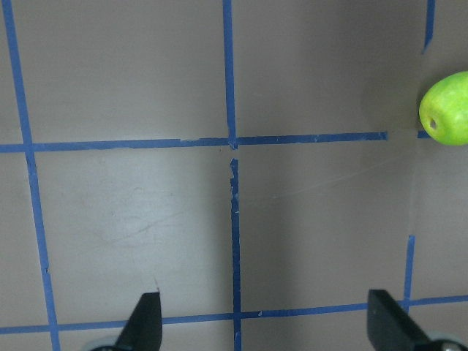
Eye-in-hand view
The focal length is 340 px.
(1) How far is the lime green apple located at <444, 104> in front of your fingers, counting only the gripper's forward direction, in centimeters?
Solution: 22.6 cm
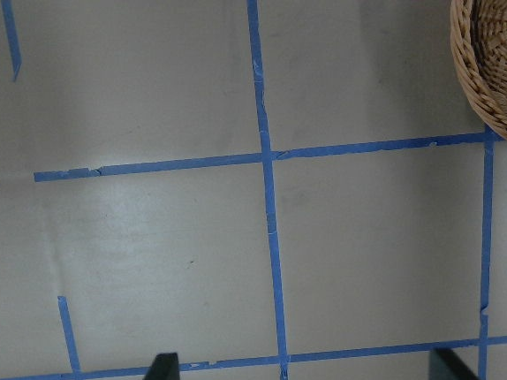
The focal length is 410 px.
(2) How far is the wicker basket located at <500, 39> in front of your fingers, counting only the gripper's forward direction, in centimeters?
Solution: 26.5 cm
